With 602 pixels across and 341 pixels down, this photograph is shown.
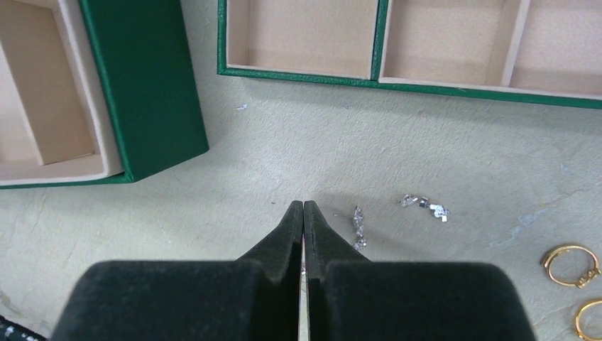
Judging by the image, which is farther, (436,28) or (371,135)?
(371,135)

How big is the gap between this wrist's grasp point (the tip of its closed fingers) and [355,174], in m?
0.03

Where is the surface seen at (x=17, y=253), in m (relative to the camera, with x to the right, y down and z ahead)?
(-0.219, 0.059, 0.231)

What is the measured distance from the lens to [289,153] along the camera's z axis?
0.16 meters

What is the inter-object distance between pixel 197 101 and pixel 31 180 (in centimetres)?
7.8

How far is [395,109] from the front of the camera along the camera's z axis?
0.477ft

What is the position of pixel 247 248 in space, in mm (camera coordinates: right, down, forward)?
(-36, 43, 185)

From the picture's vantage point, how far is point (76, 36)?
0.10 metres

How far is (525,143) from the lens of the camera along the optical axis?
5.42 inches

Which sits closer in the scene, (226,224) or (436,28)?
(436,28)

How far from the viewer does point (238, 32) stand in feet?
0.45

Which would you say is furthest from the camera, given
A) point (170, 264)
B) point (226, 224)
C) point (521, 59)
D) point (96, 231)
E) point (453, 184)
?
point (96, 231)

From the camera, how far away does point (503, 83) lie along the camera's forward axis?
11.5 cm

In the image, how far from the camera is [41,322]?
24.8 cm

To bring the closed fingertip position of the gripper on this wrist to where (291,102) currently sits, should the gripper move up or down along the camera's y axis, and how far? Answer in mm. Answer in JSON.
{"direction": "up", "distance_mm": 52}

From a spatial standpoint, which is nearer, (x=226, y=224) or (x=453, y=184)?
(x=453, y=184)

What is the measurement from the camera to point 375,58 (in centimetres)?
11.9

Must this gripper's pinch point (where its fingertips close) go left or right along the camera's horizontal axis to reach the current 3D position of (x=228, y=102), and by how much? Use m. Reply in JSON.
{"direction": "left", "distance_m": 0.040}

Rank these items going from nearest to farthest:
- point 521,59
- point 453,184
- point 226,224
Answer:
point 521,59, point 453,184, point 226,224

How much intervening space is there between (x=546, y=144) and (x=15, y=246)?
13.60 inches

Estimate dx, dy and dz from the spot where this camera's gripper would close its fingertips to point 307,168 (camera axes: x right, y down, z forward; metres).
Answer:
(0.002, -0.019, 0.013)

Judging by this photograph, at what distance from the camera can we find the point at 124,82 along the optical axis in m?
0.12

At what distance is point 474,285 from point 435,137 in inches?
4.91

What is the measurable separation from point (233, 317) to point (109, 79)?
0.11 metres

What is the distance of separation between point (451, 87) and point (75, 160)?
0.600 feet

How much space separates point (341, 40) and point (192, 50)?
0.08 meters

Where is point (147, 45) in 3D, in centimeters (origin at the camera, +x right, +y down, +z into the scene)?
(-6.7, -5.4, 12.7)
